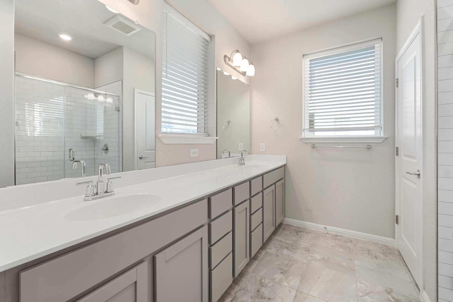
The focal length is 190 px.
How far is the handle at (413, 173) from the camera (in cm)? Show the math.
Edge pixels: (406, 172), (420, 177)
Actual size ≈ 12.7 cm
Size in the image = sqrt((420 - 406)^2 + (177 - 172)^2) = 15 px
Distance from the camera = focal length * actual size / size in the image = 190 * 12.7 / 15 = 160.9 cm
